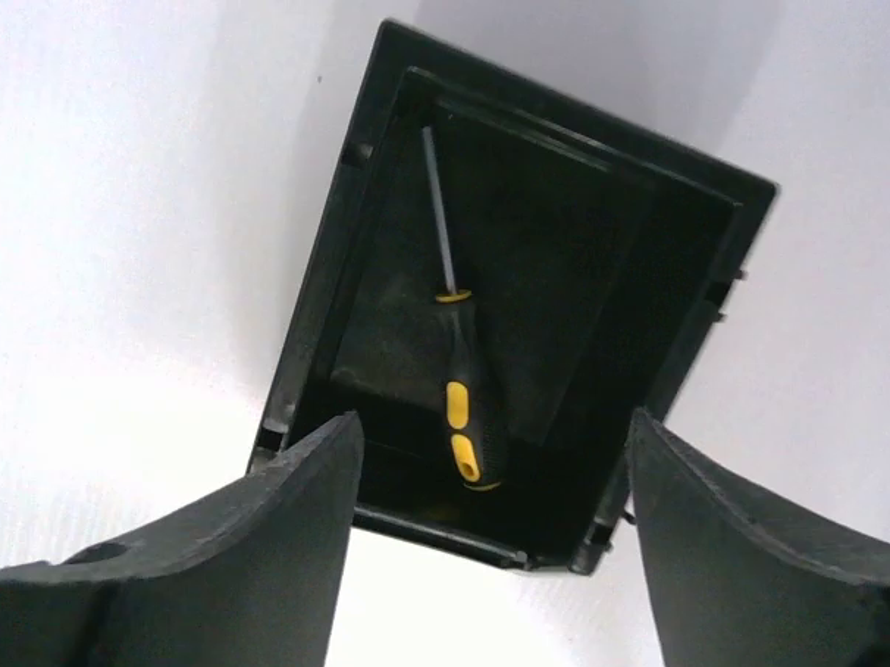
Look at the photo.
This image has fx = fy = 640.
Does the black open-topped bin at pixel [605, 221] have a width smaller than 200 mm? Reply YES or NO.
YES
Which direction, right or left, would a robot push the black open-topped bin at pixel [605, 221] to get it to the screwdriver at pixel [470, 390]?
left
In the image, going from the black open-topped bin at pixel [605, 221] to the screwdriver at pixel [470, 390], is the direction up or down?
down
